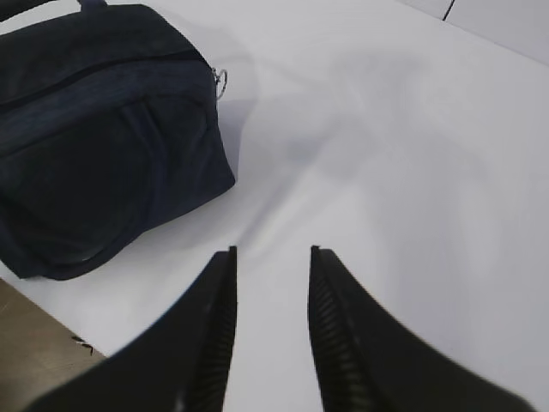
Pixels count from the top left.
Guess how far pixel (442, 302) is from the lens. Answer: 413 mm
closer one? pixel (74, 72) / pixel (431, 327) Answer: pixel (74, 72)
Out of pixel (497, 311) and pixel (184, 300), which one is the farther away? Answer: pixel (497, 311)
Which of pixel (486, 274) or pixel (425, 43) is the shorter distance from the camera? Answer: pixel (486, 274)
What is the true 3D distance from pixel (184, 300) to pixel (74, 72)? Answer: 276 mm
